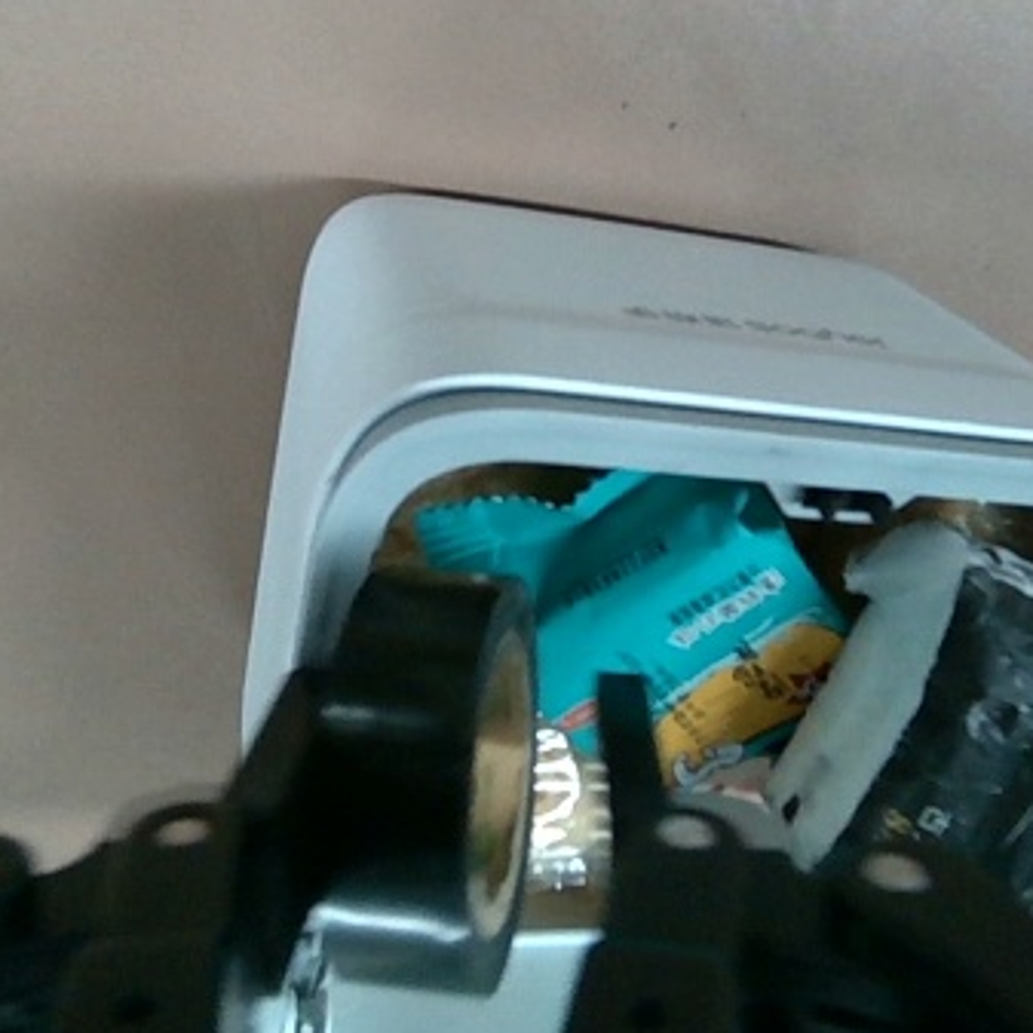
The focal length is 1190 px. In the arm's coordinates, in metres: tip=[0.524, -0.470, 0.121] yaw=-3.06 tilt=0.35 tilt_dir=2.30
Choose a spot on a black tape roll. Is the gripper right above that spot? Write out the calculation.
Black tape roll: pixel (433, 682)
Spot straight below the gripper: (459, 793)
Offset right in the picture ~ -0.004 m
Offset up in the picture ~ 0.028 m
Picture right, in the arm's axes = (cos(yaw), sin(yaw)) = (cos(-3.06), sin(-3.06)) = (-0.997, -0.082)
Picture up, in the arm's axes = (-sin(yaw), cos(yaw)) = (0.082, -0.997)
Move = offset right * picture right + offset up * picture up = -0.004 * (-0.997, -0.082) + 0.028 * (0.082, -0.997) = (0.006, -0.028) m
Target = tip + move = (0.524, -0.470) + (0.006, -0.028) = (0.530, -0.498) m
Length of the move = sqrt(0.006**2 + (-0.028)**2) = 0.029 m
Lined up (within 0.02 m)? 0.029 >= 0.02, so no
